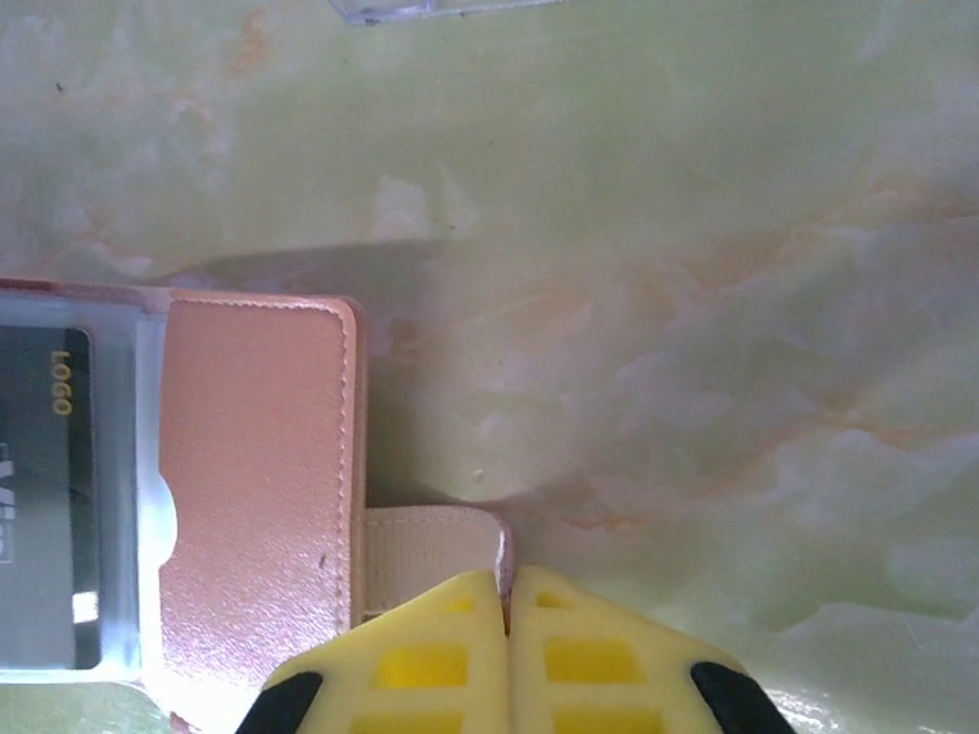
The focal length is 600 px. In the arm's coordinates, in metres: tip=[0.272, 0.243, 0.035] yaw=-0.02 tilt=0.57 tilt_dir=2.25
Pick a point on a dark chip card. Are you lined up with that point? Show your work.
Dark chip card: at (49, 528)
Where the gripper would land: (549, 557)
Error right in the image ~ -0.111 m
Error up in the image ~ 0.003 m
Image right, in the arm's axes = (cos(yaw), sin(yaw)) = (cos(-0.02), sin(-0.02)) = (1.000, -0.020)
Image up, in the arm's axes = (-sin(yaw), cos(yaw)) = (0.020, 1.000)
Move = error right * image right + error up * image up = -0.111 * (1.000, -0.020) + 0.003 * (0.020, 1.000) = (-0.111, 0.005) m
New position = tip + move = (0.272, 0.243) + (-0.111, 0.005) = (0.161, 0.248) m
Length of the move = sqrt((-0.111)**2 + 0.005**2) = 0.111 m
Lined up (within 0.02 m)? 0.111 >= 0.02, so no
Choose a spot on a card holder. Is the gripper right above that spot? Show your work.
Card holder: at (242, 554)
Where the gripper would land: (549, 557)
Error right in the image ~ -0.055 m
Error up in the image ~ 0.002 m
Image right, in the arm's axes = (cos(yaw), sin(yaw)) = (cos(-0.02), sin(-0.02)) = (1.000, -0.020)
Image up, in the arm's axes = (-sin(yaw), cos(yaw)) = (0.020, 1.000)
Move = error right * image right + error up * image up = -0.055 * (1.000, -0.020) + 0.002 * (0.020, 1.000) = (-0.055, 0.003) m
New position = tip + move = (0.272, 0.243) + (-0.055, 0.003) = (0.217, 0.246) m
Length of the move = sqrt((-0.055)**2 + 0.003**2) = 0.055 m
Lined up (within 0.02 m)? 0.055 >= 0.02, so no
